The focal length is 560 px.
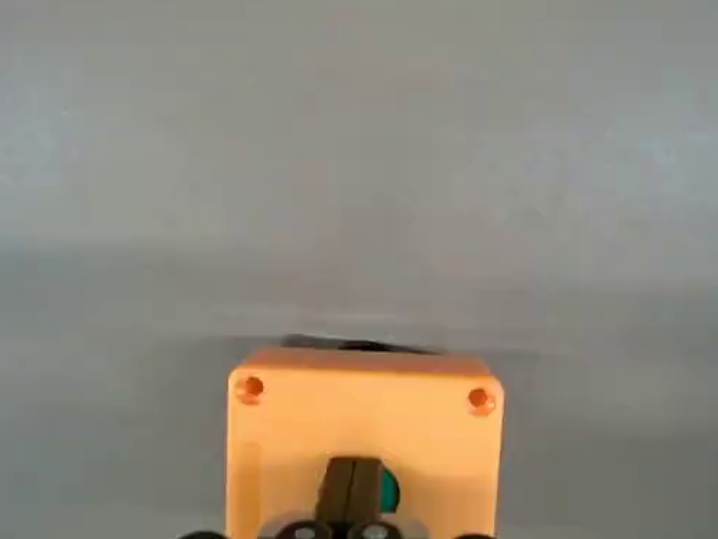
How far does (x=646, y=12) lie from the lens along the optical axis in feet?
0.707

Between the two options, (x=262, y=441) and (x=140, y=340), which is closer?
(x=262, y=441)

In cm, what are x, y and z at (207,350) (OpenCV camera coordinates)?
(-6.1, 3.3, 22.8)

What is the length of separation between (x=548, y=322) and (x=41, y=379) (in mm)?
207

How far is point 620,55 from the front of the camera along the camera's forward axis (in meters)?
0.217

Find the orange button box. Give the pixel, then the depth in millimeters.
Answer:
(363, 435), 152 millimeters

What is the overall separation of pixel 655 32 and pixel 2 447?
0.310 m

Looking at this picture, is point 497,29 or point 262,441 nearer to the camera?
point 262,441

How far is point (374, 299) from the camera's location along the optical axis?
0.738 ft

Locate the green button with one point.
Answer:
[390,490]

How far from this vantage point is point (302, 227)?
224mm

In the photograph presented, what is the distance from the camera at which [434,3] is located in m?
0.217

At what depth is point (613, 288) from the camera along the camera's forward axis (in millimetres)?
222

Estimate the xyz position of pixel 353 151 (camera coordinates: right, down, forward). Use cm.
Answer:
(-0.2, -4.6, 22.2)

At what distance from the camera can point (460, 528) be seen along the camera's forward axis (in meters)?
0.153

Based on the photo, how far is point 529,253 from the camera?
222mm

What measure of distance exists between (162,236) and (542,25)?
168mm

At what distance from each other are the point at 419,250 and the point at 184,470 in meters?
0.133
